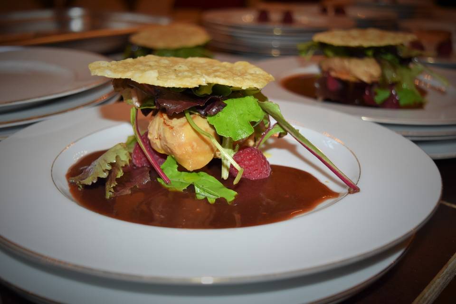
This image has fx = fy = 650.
Input: Estimate the actual length of the white plate at 275,18.
Output: 24.6 cm.
Input: What's the biggest dimension of the cheese tuile cracker at 183,72?
Output: 12.8 cm.
